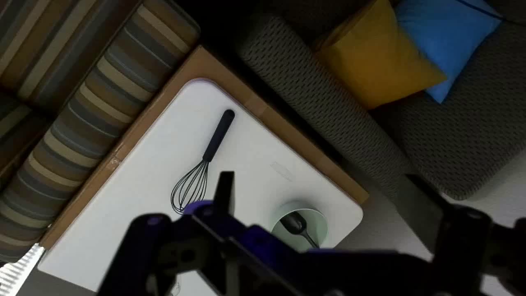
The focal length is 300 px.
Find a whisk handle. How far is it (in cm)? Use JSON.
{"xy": [227, 117], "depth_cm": 63.7}
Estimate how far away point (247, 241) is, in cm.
9.0
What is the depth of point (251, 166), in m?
0.71
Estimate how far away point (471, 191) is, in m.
0.75
